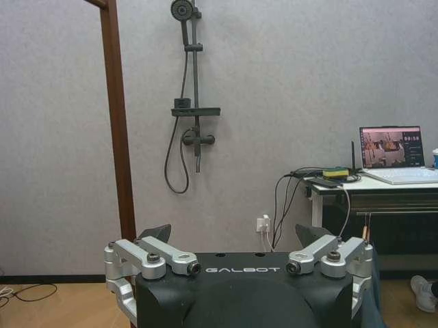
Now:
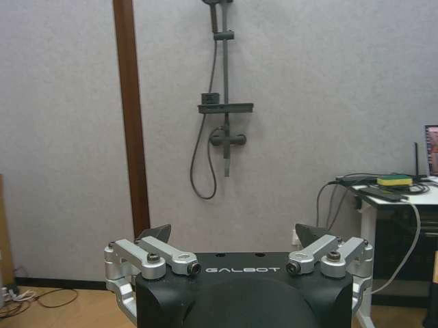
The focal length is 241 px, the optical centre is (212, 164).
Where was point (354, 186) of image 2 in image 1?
[304, 178]
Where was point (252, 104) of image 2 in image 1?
[219, 109]
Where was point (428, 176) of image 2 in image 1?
[362, 169]
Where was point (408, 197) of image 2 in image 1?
[343, 184]
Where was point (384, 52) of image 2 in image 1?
[329, 66]
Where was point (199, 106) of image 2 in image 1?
[172, 110]
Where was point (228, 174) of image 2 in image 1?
[199, 170]
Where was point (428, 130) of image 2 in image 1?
[362, 131]
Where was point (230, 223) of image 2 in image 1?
[201, 215]
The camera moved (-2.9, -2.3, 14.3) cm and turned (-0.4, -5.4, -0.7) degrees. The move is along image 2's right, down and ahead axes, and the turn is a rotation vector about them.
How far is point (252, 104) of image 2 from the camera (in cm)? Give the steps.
In image 1: (219, 109)
Lens distortion: small
Corrected for the turn = (219, 109) rotated by (0.4, 5.4, 0.7) degrees = (243, 107)
Shift in x = 243 − 252 = -9 px, too small to triangulate
Estimated depth ≈ 110.6 cm
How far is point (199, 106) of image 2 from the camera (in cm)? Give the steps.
In image 1: (172, 110)
Lens distortion: small
Corrected for the turn = (172, 110) rotated by (0.4, 5.4, 0.7) degrees = (196, 108)
Shift in x = 196 − 199 = -3 px, too small to triangulate
Estimated depth ≈ 111.0 cm
